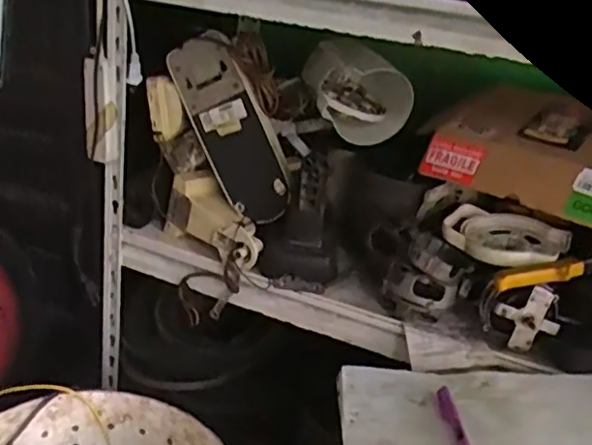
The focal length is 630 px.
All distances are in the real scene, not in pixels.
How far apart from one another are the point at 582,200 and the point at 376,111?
36.2 cm

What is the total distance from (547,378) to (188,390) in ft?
1.712

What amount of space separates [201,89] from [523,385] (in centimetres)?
55.0

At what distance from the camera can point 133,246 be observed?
3.055 ft

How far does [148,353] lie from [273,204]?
1.224 ft

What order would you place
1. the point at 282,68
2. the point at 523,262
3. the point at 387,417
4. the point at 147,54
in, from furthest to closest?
the point at 282,68 → the point at 147,54 → the point at 523,262 → the point at 387,417

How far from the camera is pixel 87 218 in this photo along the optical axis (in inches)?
37.50

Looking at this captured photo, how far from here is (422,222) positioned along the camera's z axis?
91.1cm

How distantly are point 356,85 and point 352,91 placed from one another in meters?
0.018

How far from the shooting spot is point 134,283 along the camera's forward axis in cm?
98.0

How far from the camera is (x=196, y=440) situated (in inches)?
24.45

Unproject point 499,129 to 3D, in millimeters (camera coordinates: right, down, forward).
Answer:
(272, -124, 841)

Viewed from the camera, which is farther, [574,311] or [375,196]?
[375,196]

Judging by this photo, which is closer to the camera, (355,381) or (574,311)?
(355,381)

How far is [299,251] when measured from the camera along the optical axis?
2.737 feet

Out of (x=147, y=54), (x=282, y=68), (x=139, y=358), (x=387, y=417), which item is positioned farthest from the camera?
(x=139, y=358)

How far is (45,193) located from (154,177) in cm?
23.7

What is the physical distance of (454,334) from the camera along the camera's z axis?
807 millimetres

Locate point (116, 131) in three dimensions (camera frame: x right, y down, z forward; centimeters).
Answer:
(-24.4, -12.4, 85.9)

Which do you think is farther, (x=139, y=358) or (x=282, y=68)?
(x=139, y=358)

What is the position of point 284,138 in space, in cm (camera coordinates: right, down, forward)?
(-1.9, -14.2, 107.2)

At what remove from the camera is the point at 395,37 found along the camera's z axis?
2.241ft

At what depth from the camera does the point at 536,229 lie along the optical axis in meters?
0.832
